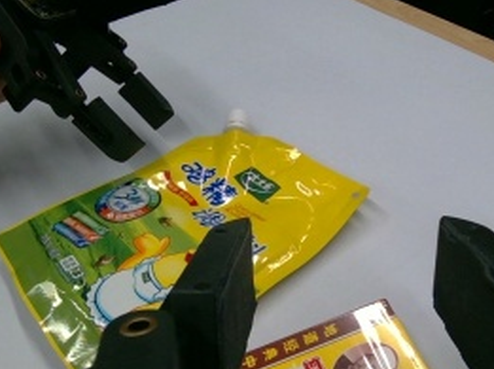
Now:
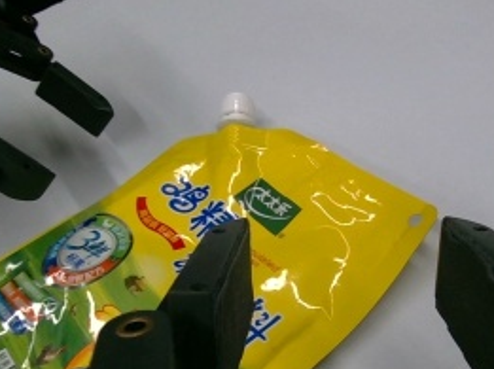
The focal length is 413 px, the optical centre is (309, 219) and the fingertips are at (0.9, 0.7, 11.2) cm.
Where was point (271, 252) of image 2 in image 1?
[259, 211]
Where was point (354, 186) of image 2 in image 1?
[317, 175]
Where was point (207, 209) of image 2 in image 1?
[214, 182]
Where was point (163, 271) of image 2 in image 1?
[185, 217]
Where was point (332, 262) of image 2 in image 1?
[300, 219]
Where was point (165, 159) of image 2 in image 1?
[184, 149]
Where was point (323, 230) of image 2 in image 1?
[295, 201]
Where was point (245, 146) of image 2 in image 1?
[242, 145]
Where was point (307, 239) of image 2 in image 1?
[284, 205]
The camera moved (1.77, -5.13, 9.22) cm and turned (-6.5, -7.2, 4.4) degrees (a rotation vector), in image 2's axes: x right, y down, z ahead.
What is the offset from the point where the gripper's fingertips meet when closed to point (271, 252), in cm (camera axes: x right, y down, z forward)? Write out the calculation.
Same point in image 1: (259, 211)
Lens distortion: small
With the camera's turn undone = (259, 211) rotated by (6.5, 7.2, -4.4) degrees = (309, 166)
Disparity in y = 166 - 252 = -86 px
Pixels from centre = 166 - 219 = -53 px
Depth = (focal length * move down - pixels from centre * move ahead) / disparity = (413 * (-5.13) - (-53) * 9.22) / (-86) = (-2118.69 - (-488.66)) / (-86) = -1630.03 / (-86) = 19.0 cm
Right of the camera = (x - centre x) * depth / focal length = (271 - 309) * 19.0 / 413 = -1.7 cm
Down from the camera = (y - centre y) * depth / focal length = (252 - 219) * 19.0 / 413 = 1.5 cm
Offset = (right, down, depth) - fingertips = (-1.7, 1.5, 19.0) - (0.9, 0.7, 11.2) = (-2.6, 0.8, 7.8) cm
Between the fingers? no
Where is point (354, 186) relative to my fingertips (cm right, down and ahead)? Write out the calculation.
Same point in image 1: (317, 175)
Lens distortion: small
With the camera's turn undone = (317, 175) rotated by (6.5, 7.2, -4.4) degrees = (365, 124)
Disparity in y = 124 - 186 = -62 px
Pixels from centre = 124 - 219 = -95 px
Depth = (focal length * move down - pixels from centre * move ahead) / disparity = (413 * (-5.13) - (-95) * 9.22) / (-62) = (-2118.69 - (-875.9)) / (-62) = -1242.79 / (-62) = 20.0 cm
Right of the camera = (x - centre x) * depth / focal length = (354 - 309) * 20.0 / 413 = 2.2 cm
Down from the camera = (y - centre y) * depth / focal length = (186 - 219) * 20.0 / 413 = -1.6 cm
Offset = (right, down, depth) - fingertips = (2.2, -1.6, 20.0) - (0.9, 0.7, 11.2) = (1.3, -2.3, 8.8) cm
Between the fingers? no
